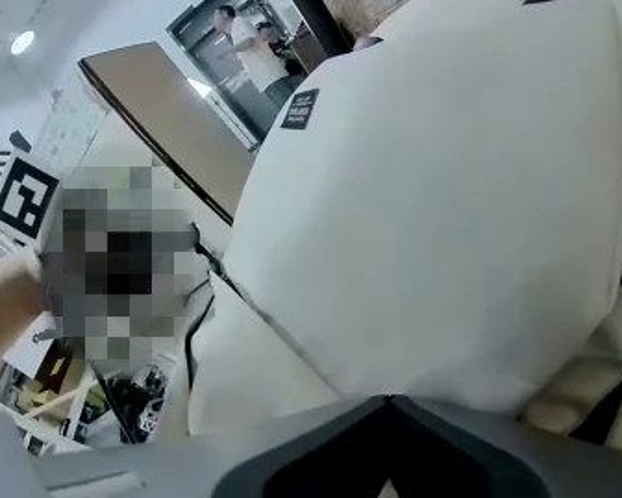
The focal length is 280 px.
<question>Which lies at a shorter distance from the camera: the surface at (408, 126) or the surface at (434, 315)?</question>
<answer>the surface at (434, 315)</answer>
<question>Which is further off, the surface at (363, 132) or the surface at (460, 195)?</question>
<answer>the surface at (363, 132)</answer>
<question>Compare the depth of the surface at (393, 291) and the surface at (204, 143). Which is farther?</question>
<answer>the surface at (204, 143)</answer>
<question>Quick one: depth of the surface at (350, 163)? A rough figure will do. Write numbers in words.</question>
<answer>fourteen centimetres</answer>
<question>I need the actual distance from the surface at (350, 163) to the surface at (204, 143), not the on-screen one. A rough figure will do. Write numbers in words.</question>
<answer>two hundred forty centimetres</answer>
